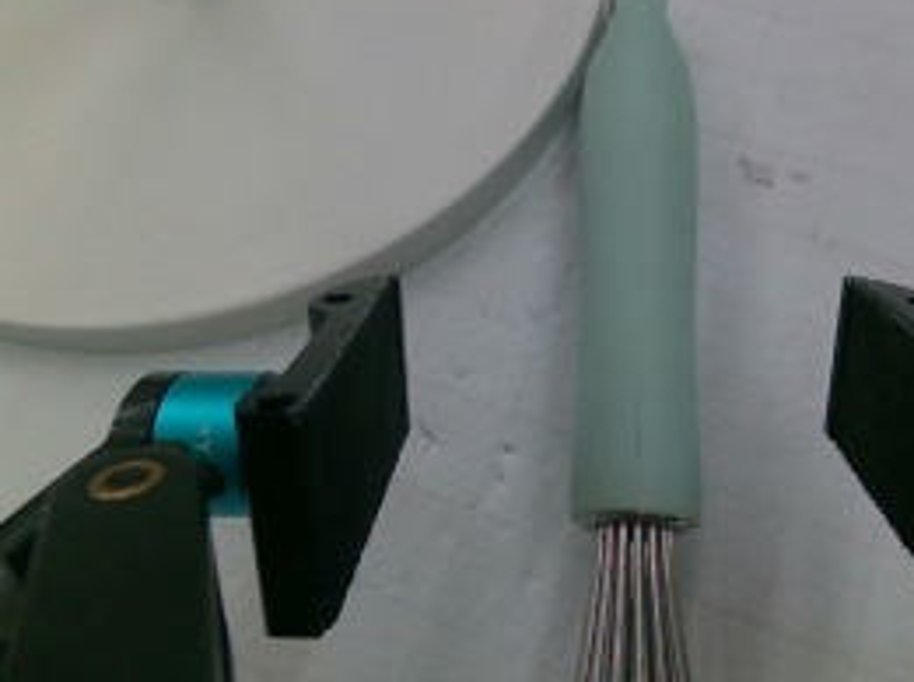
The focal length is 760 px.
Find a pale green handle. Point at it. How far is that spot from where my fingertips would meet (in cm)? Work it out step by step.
Where the fingertips would meet: at (611, 340), depth ≈ 11.4 cm
Pale green handle: at (635, 445), depth ≈ 12.3 cm
Ahead = object depth - fingertip depth = 12.3 - 11.4 = 0.9 cm
Right of the fingertips ≈ 0.5 cm
Down from the fingertips ≈ 1.8 cm
Distance = √(ahead² + right² + down²) = √(0.9² + 0.5² + 1.8²) = 2.1 cm
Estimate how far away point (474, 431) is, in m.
0.15
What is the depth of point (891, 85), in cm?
18.3
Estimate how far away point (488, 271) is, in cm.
16.7
